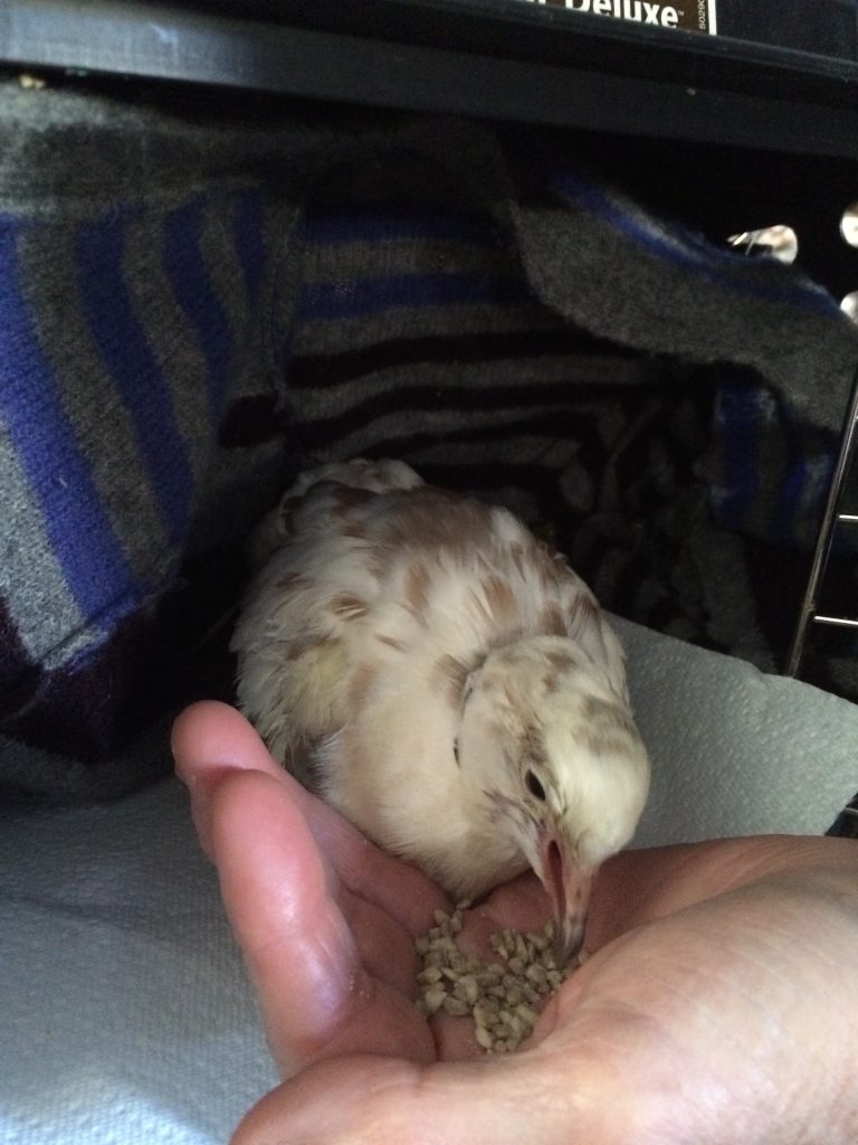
Quick check: width of the pile of seed? Measure in meters. Return JSON.
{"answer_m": 0.032}
0.06 meters of clearance, enough for the pale beige bird? Return JSON.
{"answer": false}
Estimate how far from the lens the pile of seed is. Measure in meters. Return JSON.
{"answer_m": 0.393}
